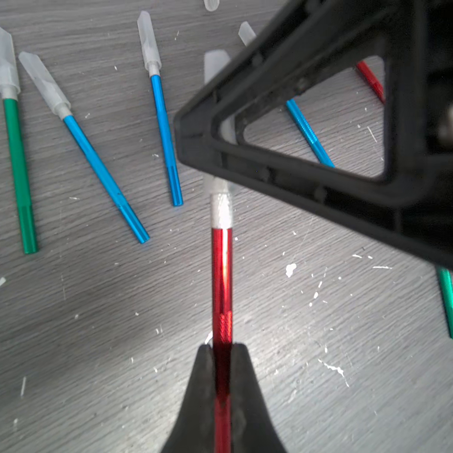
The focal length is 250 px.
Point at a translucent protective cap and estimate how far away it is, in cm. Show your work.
Pixel: (53, 96)
Endpoints: (23, 51), (66, 116)
Span in pixels = sqrt((66 - 23)**2 + (116 - 51)**2) = 78 px
True span ~ 4.9 cm
Distance from the camera = focal length * true span / span in pixels = 250 * 4.9 / 78 = 15.7 cm
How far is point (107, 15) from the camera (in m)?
0.196
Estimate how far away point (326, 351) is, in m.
0.195
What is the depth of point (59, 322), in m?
0.153
